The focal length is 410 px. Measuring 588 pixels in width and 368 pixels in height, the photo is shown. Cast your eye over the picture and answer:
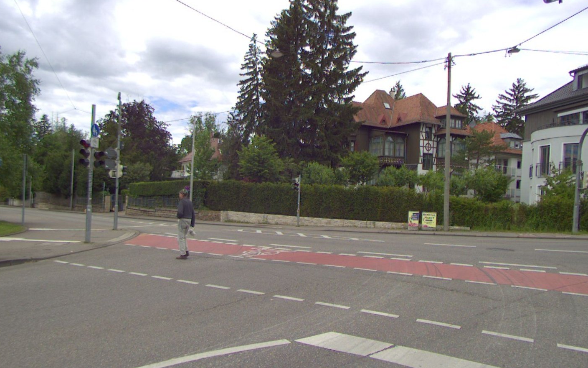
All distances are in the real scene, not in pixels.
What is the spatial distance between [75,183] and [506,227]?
5335 centimetres

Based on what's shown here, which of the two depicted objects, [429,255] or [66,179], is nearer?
[429,255]

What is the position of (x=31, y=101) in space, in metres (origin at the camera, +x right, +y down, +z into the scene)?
(-13.63, -4.11, 20.40)

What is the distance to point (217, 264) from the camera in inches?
339

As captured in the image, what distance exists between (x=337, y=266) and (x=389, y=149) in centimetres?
4668

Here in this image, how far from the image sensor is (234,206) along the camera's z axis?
3258 cm

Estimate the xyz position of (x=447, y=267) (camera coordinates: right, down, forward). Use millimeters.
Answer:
(3159, 1680, 8821)

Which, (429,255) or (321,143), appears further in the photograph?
(321,143)

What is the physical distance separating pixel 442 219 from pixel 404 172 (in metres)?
15.9

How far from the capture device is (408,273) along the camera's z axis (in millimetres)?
8113

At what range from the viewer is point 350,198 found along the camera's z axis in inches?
1118

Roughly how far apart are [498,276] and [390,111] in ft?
174

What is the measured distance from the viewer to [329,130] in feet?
143

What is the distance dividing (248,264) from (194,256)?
177cm

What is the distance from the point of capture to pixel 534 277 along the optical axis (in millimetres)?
8032

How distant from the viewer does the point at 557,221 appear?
24768 mm

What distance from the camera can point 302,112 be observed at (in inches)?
1591

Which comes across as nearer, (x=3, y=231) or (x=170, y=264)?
(x=170, y=264)

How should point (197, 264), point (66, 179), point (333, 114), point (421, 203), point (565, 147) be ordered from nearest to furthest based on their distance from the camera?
point (197, 264) → point (421, 203) → point (565, 147) → point (333, 114) → point (66, 179)

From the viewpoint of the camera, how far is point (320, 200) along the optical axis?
95.9 feet

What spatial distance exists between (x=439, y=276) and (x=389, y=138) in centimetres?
4692

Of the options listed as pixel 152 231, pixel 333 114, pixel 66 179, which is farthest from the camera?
pixel 66 179

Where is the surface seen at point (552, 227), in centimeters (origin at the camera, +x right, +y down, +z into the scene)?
(1442, 237, 2437)
